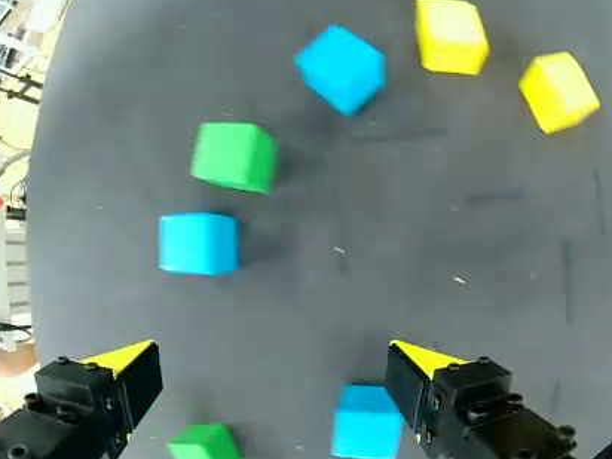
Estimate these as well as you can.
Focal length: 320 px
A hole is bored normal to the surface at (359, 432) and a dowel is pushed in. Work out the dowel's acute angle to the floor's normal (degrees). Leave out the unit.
1

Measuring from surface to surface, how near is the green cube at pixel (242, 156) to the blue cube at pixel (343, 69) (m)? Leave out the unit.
0.033

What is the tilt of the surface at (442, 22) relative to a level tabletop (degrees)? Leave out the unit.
4

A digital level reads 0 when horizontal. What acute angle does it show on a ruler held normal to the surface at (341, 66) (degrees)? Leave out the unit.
86

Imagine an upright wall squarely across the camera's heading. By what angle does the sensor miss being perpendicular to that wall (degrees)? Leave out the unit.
15

